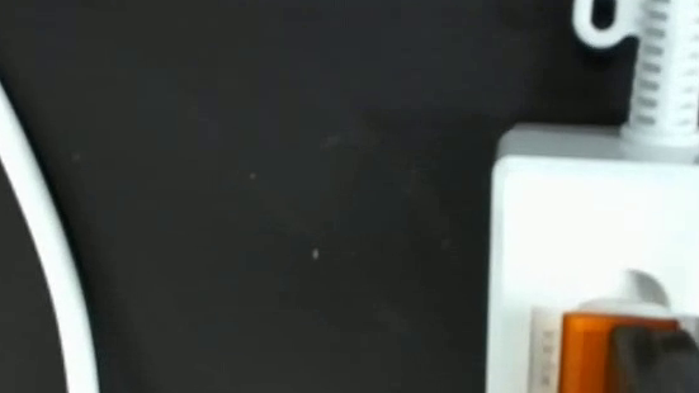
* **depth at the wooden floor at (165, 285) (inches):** Wooden floor not visible.
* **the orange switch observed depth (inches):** 6.5
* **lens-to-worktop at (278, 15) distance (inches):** 8.0
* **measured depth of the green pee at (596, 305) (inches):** Not in view.
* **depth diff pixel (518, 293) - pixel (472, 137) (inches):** -1.4
